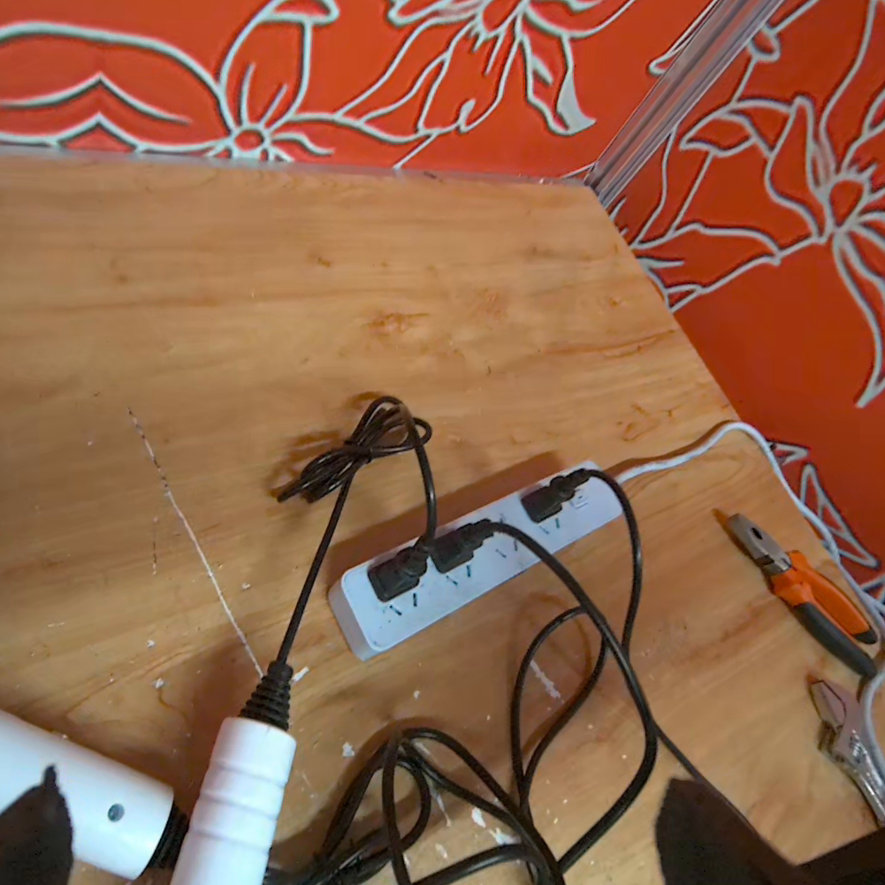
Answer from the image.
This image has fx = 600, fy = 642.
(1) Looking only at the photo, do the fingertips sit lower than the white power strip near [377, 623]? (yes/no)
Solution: Yes.
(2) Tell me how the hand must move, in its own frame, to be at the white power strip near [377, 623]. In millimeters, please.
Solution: 9 mm right, 122 mm down, 189 mm forward.
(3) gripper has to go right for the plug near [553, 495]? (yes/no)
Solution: Yes.
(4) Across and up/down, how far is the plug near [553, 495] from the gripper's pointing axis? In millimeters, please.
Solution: 123 mm right, 93 mm down.
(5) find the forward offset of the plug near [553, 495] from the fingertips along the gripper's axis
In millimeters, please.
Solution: Approx. 270 mm.
